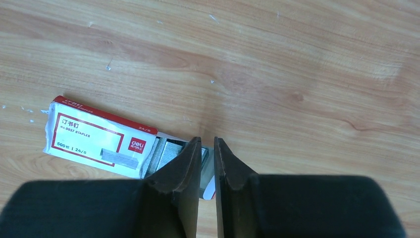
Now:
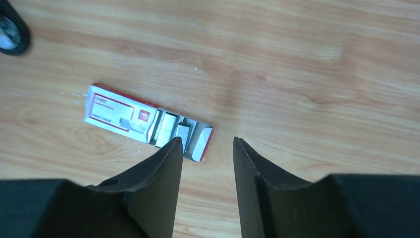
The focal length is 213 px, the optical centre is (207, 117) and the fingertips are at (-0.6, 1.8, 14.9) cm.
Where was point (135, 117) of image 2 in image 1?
[124, 147]
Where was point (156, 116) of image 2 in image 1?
[155, 146]
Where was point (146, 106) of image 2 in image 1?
[140, 132]
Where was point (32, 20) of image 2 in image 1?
out of view
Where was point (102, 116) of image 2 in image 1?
[73, 146]
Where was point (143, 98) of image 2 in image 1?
[134, 119]
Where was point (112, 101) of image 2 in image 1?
[87, 126]
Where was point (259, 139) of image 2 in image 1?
[283, 170]
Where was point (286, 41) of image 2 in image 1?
[335, 52]
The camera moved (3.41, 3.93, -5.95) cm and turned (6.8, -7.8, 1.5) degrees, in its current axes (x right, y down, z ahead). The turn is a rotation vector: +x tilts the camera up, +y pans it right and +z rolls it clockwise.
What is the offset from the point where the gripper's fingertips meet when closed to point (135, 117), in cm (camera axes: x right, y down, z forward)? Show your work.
Same point in image 1: (124, 147)
Lens distortion: small
Without the rotation = (124, 147) rotated by (-6.8, 7.8, -1.5) degrees = (155, 173)
Parallax in y = 173 - 117 = 56 px
Pixels from centre = 173 - 117 = 56 px
Depth = (focal length * move down - pixels from centre * move ahead) / parallax = (213 * 3.93 - 56 * (-5.95)) / 56 = (837.09 - (-333.2)) / 56 = 1170.29 / 56 = 20.9 cm
Right of the camera = (x - centre x) * depth / focal length = (135 - 207) * 20.9 / 213 = -7.1 cm
Down from the camera = (y - centre y) * depth / focal length = (117 - 117) * 20.9 / 213 = 0.0 cm
From the fingertips = (right, down, depth) - fingertips = (-7.1, 0.0, 20.9) - (-0.6, 1.8, 14.9) = (-6.5, -1.8, 6.0) cm
Between the fingers? no
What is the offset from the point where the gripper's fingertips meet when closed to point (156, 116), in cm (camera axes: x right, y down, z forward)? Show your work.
Same point in image 1: (155, 146)
Lens distortion: small
Without the rotation = (155, 146) rotated by (-6.8, 7.8, -1.5) degrees = (185, 172)
Parallax in y = 172 - 116 = 56 px
Pixels from centre = 172 - 117 = 55 px
Depth = (focal length * move down - pixels from centre * move ahead) / parallax = (213 * 3.93 - 55 * (-5.95)) / 56 = (837.09 - (-327.25)) / 56 = 1164.34 / 56 = 20.8 cm
Right of the camera = (x - centre x) * depth / focal length = (156 - 207) * 20.8 / 213 = -5.0 cm
Down from the camera = (y - centre y) * depth / focal length = (116 - 117) * 20.8 / 213 = -0.1 cm
From the fingertips = (right, down, depth) - fingertips = (-5.0, -0.1, 20.8) - (-0.6, 1.8, 14.9) = (-4.4, -1.9, 5.9) cm
Between the fingers? no
